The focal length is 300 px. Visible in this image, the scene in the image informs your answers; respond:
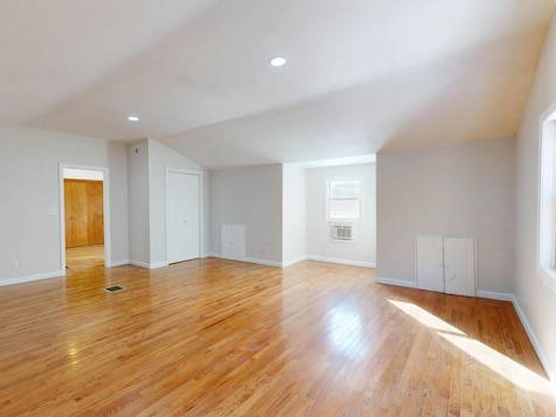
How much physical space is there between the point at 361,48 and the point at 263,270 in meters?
4.28

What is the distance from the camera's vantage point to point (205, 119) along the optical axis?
14.3 feet

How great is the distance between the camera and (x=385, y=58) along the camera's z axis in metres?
2.67

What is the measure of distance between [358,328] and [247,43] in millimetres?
2896

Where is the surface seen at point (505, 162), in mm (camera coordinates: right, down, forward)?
(2912, -591, 4136)

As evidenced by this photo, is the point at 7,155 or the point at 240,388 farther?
the point at 7,155

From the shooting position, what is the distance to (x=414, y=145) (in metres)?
4.57

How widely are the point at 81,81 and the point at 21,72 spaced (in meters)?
0.54

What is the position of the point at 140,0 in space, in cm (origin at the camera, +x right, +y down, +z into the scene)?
(-81, -122, 168)

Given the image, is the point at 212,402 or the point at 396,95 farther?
the point at 396,95

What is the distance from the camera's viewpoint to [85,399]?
1870 mm

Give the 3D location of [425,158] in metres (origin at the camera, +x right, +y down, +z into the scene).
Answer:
(2.15, -0.74, 4.62)

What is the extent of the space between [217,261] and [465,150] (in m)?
4.97

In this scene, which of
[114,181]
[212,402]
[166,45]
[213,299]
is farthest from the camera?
[114,181]

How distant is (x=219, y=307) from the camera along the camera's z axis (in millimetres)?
3677

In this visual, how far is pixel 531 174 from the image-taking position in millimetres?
3078

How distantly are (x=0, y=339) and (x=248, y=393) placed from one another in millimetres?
2530

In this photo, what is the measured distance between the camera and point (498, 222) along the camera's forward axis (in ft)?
13.8

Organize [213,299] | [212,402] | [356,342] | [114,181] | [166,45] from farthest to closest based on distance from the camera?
1. [114,181]
2. [213,299]
3. [356,342]
4. [166,45]
5. [212,402]

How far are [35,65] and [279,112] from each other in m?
2.65

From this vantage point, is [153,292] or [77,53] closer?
[77,53]

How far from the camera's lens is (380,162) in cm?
494

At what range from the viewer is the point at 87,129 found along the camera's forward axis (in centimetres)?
473
